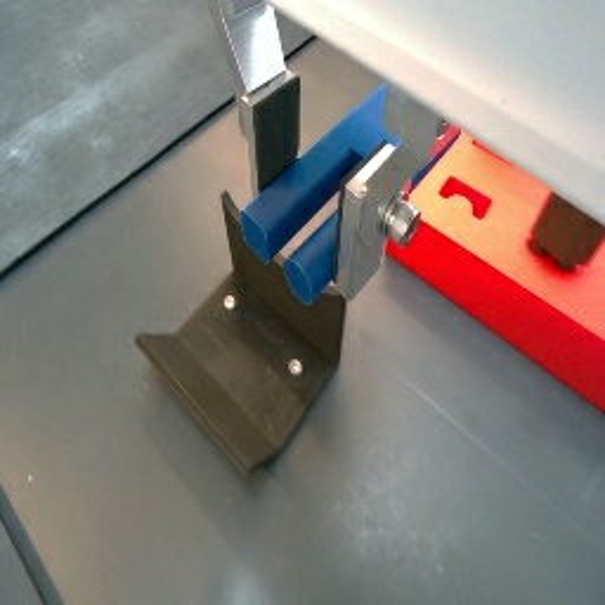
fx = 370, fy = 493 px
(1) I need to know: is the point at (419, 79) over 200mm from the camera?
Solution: no
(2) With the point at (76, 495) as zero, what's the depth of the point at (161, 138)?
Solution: By about 171mm.
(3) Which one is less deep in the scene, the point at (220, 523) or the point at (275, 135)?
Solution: the point at (275, 135)
